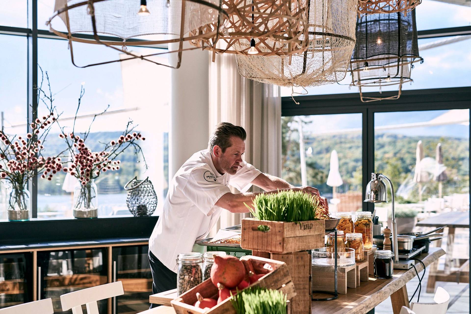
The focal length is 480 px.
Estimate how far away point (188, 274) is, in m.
1.500
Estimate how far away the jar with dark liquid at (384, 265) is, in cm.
219.9
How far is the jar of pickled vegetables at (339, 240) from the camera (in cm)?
199.4
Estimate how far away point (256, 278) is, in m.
1.400
